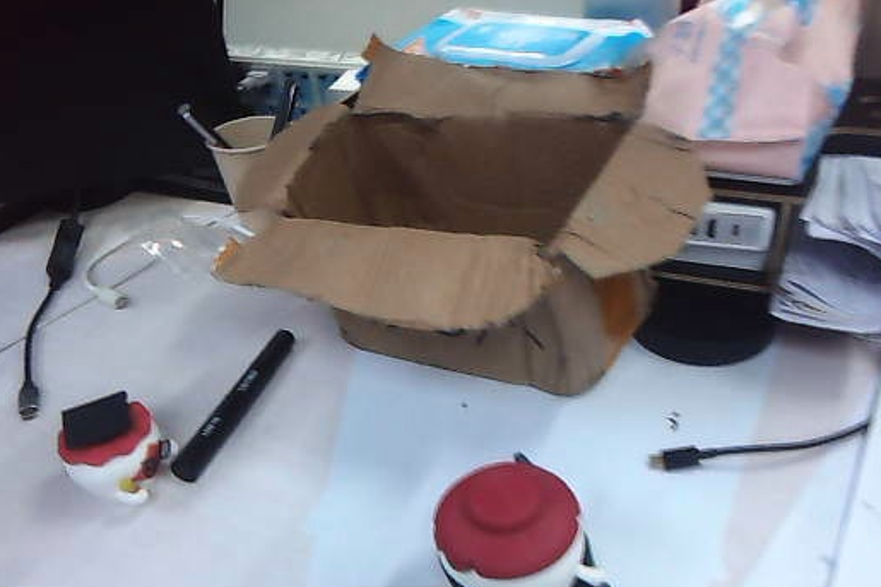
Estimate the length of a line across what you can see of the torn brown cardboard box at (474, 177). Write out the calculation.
Real size ≈ 19.8 cm
Edge pixels: (433, 363), (499, 69)
Apparent size = √((499 - 433)² + (363 - 69)²) = 301 px
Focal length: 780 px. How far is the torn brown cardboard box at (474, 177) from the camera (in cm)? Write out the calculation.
Distance = focal length × real size / apparent size = 780 × 19.8 / 301 = 51.3 cm
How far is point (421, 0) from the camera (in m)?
0.758
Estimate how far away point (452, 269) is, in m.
0.411
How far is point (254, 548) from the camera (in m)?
0.426
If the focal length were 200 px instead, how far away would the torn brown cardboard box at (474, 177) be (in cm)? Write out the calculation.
Distance = focal length × real size / apparent size = 200 × 19.8 / 301 = 13.2 cm
